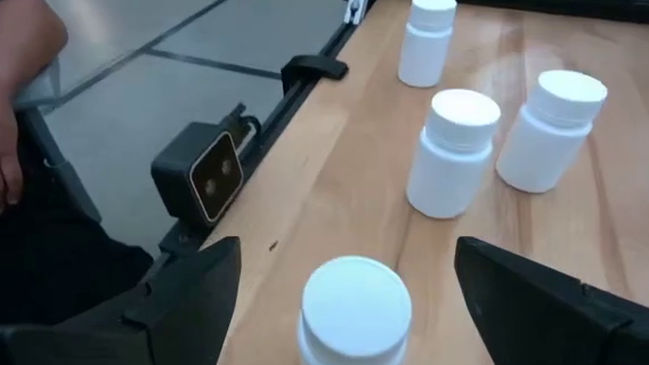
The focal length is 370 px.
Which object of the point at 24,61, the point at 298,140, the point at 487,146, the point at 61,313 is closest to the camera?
the point at 487,146

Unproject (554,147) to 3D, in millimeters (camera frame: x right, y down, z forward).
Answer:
(136, -20, 221)

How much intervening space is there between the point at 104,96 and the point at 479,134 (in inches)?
79.90

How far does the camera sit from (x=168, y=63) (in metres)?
2.018

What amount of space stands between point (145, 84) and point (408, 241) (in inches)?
78.19

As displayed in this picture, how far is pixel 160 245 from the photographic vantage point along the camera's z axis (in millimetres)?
213

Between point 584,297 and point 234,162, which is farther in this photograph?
point 234,162

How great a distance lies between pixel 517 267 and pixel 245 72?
2009 mm

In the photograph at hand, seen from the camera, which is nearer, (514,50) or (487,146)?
(487,146)

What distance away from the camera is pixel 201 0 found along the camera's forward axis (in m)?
2.702

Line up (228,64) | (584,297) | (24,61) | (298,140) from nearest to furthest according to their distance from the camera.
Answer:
(584,297) < (298,140) < (24,61) < (228,64)

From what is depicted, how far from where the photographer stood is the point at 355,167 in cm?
26.4

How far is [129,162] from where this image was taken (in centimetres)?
143.9

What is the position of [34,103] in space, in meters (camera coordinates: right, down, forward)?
(-0.377, -0.103, 0.461)

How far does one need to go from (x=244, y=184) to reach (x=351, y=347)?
0.163 metres

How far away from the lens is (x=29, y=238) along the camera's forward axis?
1.424 feet

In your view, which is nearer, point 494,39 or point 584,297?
point 584,297

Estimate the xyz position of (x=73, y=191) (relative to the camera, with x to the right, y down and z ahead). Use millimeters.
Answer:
(-455, 15, 644)

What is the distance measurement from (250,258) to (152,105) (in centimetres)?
175.7

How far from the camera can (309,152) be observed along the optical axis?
10.82 inches

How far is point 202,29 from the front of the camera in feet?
7.695

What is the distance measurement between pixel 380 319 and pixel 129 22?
2.897 metres

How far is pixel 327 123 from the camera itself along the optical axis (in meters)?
0.301
